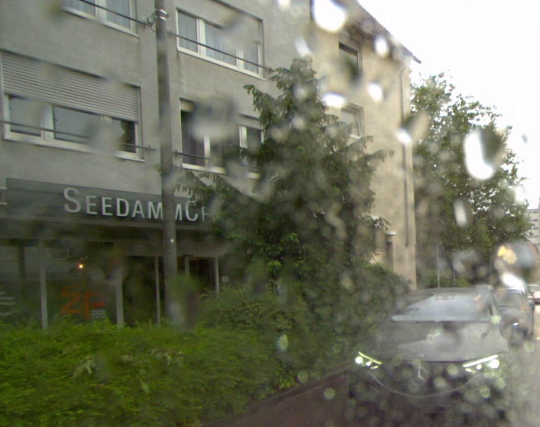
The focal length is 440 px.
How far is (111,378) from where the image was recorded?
13.8 ft

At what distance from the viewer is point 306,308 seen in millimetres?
7750

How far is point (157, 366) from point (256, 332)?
1.81 meters

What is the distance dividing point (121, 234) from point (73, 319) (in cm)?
303

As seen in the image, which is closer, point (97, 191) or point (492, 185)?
point (97, 191)

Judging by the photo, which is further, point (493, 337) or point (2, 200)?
point (2, 200)

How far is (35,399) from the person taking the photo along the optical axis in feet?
13.2

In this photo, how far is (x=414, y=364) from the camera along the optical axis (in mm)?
4379

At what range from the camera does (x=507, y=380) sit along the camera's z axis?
3.94m

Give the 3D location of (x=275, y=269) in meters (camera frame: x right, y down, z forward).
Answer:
(0.16, 0.98, 8.03)

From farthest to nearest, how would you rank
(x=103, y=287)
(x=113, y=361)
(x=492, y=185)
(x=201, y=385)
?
(x=492, y=185)
(x=103, y=287)
(x=201, y=385)
(x=113, y=361)

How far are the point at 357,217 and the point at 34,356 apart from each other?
5464 millimetres

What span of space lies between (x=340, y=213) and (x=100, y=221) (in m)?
4.61

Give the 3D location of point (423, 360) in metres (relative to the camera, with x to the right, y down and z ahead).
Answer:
(1.63, 1.56, 4.34)

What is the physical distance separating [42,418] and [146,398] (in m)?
0.78

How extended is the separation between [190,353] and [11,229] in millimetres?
5690

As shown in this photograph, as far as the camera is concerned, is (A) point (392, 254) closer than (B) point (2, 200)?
No

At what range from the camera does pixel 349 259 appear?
27.1ft

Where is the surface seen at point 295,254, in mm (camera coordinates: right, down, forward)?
(494, 689, 7769)

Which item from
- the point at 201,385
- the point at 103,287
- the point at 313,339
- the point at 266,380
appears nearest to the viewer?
the point at 201,385

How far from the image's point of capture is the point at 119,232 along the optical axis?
10.4 m

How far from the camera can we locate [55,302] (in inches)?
480

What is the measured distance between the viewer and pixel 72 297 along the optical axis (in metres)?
12.3
